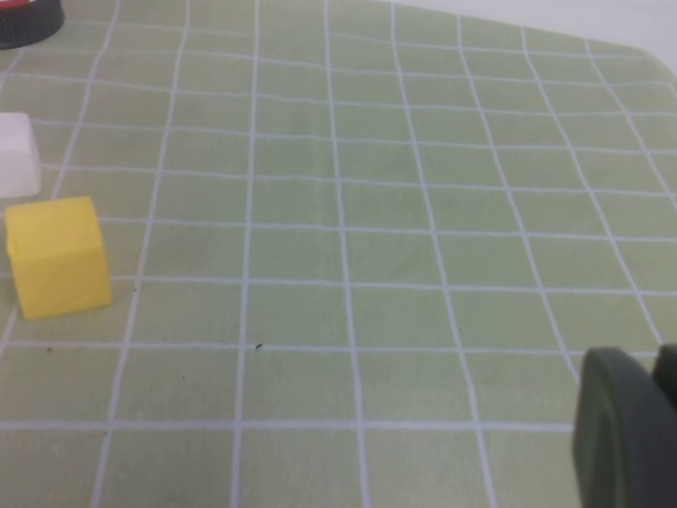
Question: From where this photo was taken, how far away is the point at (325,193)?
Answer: 41.7 centimetres

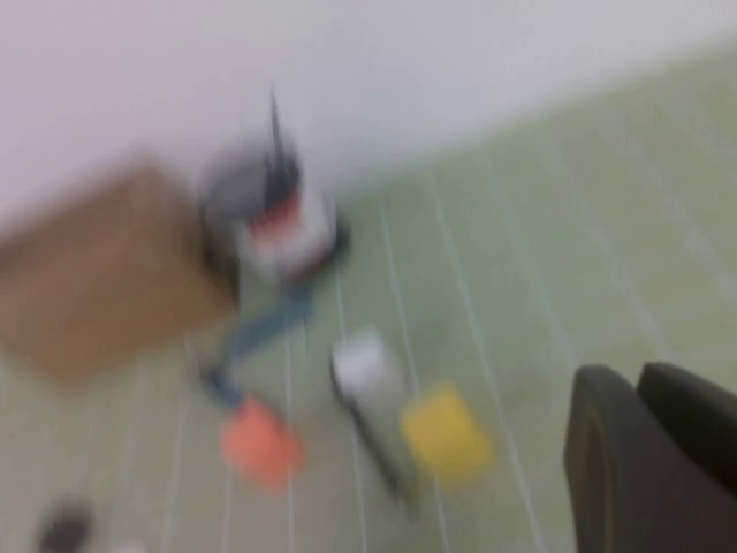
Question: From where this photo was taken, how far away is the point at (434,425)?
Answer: 38.5 centimetres

